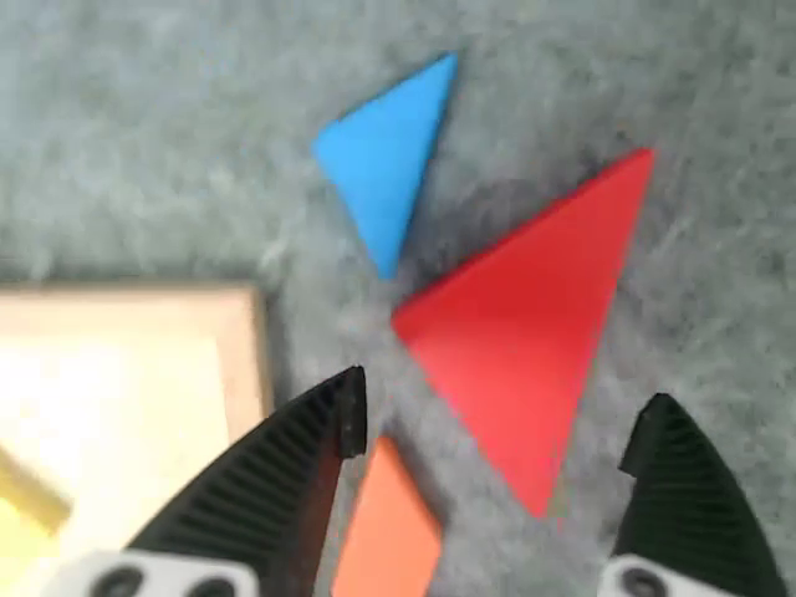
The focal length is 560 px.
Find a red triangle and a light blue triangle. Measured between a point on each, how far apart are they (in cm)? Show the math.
Red triangle: at (524, 330), depth ~ 13.7 cm
Light blue triangle: at (386, 154), depth ~ 12.5 cm
Gap across the image ~ 5.2 cm
Depth gap = 13.7 - 12.5 = 1.2 cm
Distance = sqrt(gap across the image**2 + depth gap**2) = sqrt(5.2**2 + 1.2**2) = 5.3 cm
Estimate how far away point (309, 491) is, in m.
0.092
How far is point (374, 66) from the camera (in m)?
0.129
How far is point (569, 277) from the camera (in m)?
0.132
